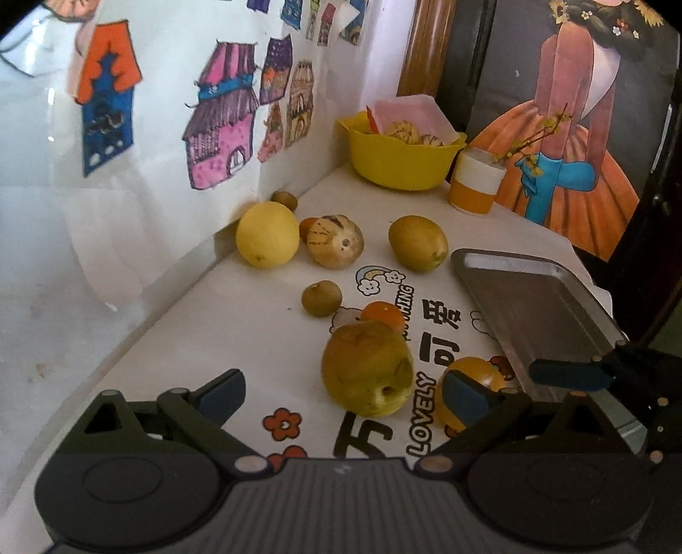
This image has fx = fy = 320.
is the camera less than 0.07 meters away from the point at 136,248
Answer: No
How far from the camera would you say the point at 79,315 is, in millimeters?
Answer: Around 133 millimeters
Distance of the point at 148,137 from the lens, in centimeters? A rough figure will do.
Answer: Around 14 centimeters
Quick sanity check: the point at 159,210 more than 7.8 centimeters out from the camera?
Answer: Yes
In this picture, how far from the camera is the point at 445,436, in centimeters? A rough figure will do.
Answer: Around 18 centimeters
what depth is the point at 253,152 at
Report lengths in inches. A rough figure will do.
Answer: Around 10 inches
